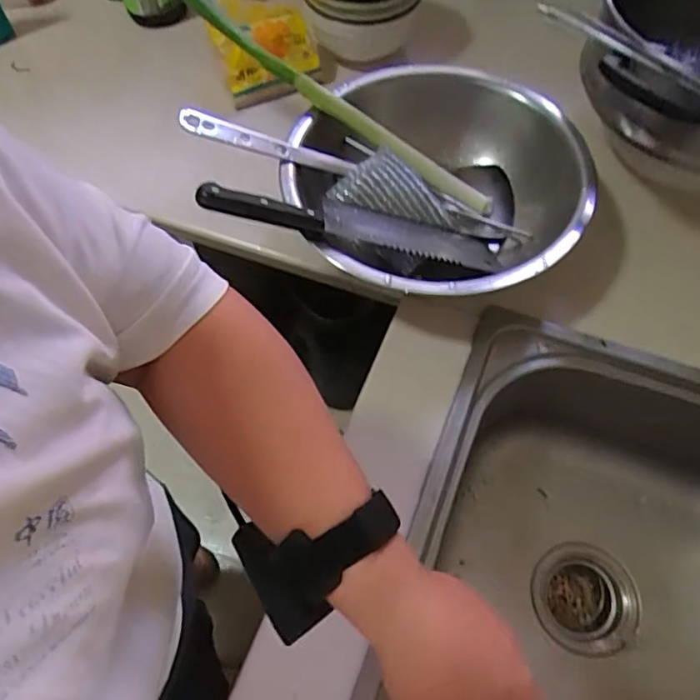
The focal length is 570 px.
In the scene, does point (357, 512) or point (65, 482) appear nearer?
point (65, 482)

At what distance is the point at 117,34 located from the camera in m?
0.865

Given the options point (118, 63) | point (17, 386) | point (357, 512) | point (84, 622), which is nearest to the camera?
point (17, 386)

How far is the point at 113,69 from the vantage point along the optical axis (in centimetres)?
93.1

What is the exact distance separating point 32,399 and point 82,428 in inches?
0.90

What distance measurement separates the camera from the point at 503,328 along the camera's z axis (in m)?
0.553

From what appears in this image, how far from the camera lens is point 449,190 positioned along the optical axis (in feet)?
1.946

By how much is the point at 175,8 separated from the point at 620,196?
1.981 feet

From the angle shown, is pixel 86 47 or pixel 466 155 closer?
pixel 466 155

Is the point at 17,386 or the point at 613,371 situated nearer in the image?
the point at 17,386

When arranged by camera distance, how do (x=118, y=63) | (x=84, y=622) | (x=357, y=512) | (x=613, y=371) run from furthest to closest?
(x=118, y=63) → (x=613, y=371) → (x=357, y=512) → (x=84, y=622)

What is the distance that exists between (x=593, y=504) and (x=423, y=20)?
2.116ft

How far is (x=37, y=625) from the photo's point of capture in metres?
0.202

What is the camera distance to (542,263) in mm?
492

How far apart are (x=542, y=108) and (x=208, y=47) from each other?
429 mm

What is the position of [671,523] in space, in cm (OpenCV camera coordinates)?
(35.2, 19.0, 62.1)

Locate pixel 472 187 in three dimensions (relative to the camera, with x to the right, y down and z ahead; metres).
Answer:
(0.135, -0.178, 0.621)

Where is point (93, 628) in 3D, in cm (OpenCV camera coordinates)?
(-10.2, 11.1, 22.7)

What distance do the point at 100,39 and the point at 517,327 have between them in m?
0.811

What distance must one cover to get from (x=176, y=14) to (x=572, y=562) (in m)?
0.830

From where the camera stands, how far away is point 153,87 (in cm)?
91.0

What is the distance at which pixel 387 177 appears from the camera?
1.876 ft

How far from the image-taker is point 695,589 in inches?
23.46
